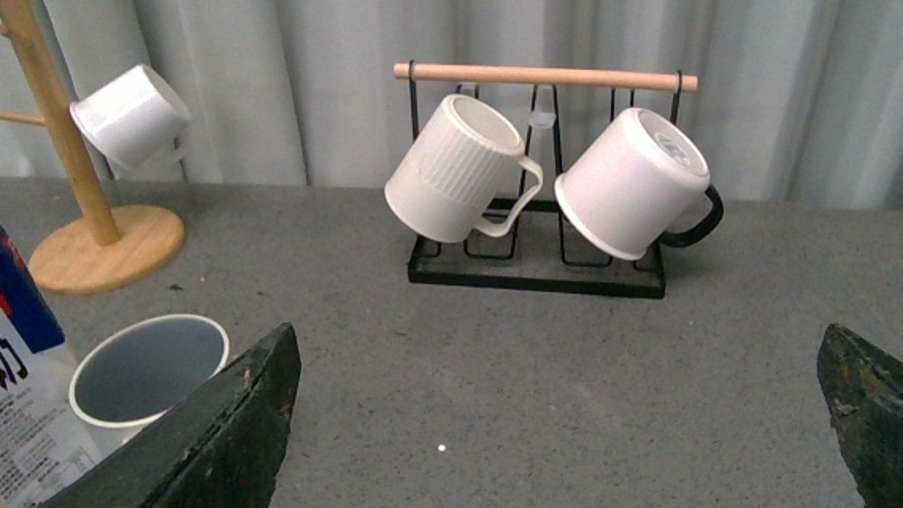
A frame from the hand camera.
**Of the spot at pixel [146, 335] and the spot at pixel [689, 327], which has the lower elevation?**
The spot at pixel [689, 327].

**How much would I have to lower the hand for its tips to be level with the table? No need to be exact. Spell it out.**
Eleven inches.

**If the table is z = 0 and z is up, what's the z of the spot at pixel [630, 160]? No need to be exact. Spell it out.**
Six inches.

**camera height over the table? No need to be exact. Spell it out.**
Fourteen inches.

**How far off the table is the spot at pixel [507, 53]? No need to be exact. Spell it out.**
Six inches.

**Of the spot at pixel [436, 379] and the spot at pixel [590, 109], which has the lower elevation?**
The spot at pixel [436, 379].

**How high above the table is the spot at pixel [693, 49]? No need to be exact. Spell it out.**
Six inches.

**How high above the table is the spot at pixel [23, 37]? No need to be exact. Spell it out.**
Eight inches.

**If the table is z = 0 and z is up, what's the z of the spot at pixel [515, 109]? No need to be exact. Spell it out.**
Five inches.

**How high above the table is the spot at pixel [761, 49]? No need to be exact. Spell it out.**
Six inches.

